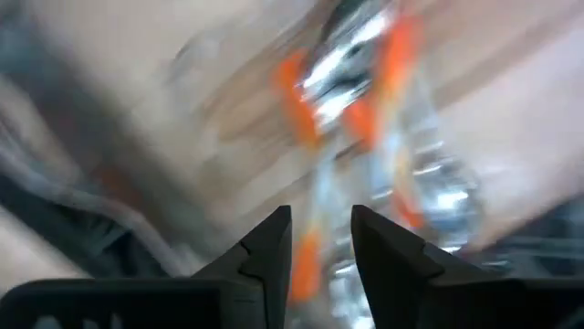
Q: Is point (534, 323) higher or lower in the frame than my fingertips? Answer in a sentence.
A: Point (534, 323) is lower in the frame.
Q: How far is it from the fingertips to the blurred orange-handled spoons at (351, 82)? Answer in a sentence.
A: The distance separating the blurred orange-handled spoons at (351, 82) from the fingertips is 9.5 cm.
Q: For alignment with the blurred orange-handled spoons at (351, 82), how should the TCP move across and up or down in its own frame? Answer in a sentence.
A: The alignment correction needed for the blurred orange-handled spoons at (351, 82) in the tool frame is 2.3 cm to the right and 4.3 cm up.
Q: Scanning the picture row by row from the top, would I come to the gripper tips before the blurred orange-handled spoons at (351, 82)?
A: No.
